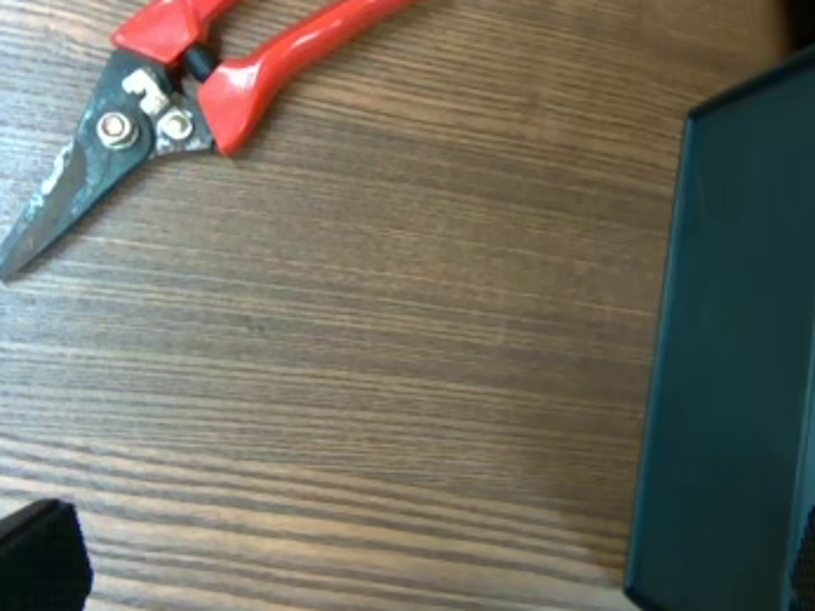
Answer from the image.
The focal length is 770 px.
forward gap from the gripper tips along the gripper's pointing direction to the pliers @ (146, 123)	16.2cm
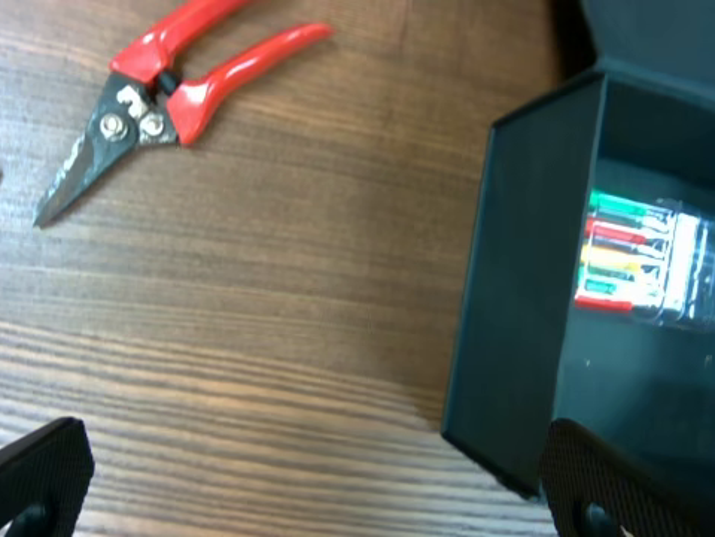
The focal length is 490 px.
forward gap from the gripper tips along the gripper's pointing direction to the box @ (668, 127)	17.1cm
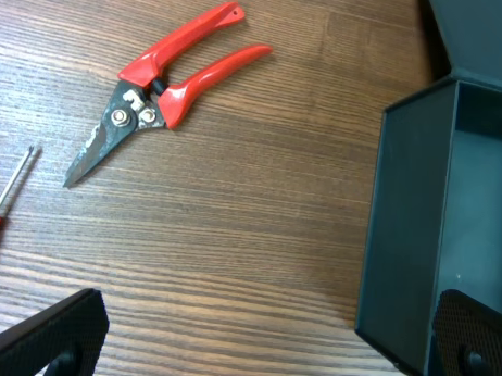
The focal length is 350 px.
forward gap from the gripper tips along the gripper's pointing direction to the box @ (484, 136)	21.9cm
